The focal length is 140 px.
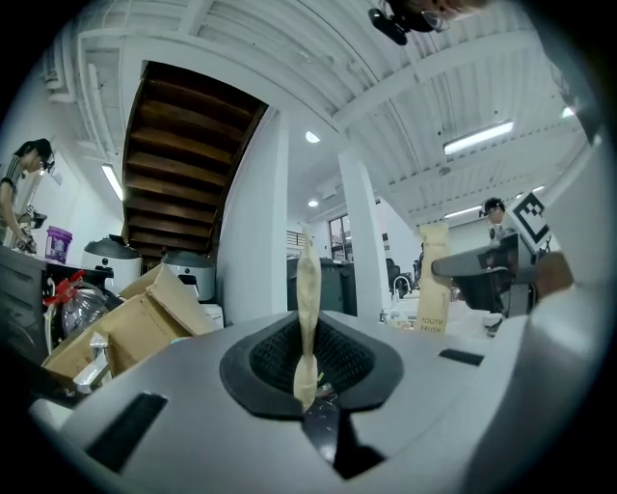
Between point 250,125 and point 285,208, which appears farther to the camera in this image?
point 250,125

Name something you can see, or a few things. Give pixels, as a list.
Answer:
- wrapped toothbrush (307, 281)

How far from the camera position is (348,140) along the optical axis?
4.873 feet

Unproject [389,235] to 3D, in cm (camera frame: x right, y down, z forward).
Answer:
(370.8, -31.1, 595.9)

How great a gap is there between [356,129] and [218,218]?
7.065 feet

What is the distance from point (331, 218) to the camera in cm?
790.3

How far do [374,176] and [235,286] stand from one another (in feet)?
8.349

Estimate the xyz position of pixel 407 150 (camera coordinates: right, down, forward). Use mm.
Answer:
(1564, -1433, 1770)

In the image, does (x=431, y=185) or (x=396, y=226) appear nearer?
(x=431, y=185)

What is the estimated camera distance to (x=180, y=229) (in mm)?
1589

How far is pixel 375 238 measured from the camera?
1187 mm

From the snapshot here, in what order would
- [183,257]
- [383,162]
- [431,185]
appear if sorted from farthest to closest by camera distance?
[431,185] > [383,162] > [183,257]

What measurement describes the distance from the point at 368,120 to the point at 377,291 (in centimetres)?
192.2

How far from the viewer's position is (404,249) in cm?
540.8

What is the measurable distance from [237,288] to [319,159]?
15.676ft

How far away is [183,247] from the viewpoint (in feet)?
5.632

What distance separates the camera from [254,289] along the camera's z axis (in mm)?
870

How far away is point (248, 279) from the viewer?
0.971m
